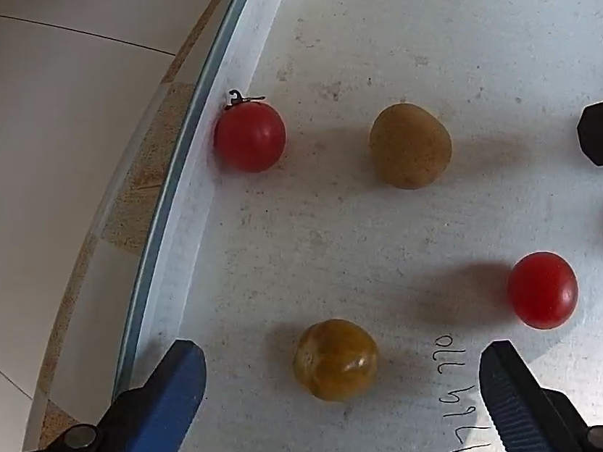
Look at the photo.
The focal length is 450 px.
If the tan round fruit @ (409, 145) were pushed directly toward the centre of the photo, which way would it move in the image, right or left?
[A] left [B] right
[A] left
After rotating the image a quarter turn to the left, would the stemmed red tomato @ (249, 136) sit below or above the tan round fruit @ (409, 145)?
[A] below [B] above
[A] below
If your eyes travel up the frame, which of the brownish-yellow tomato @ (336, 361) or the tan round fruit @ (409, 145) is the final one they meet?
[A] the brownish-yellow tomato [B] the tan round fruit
[B] the tan round fruit
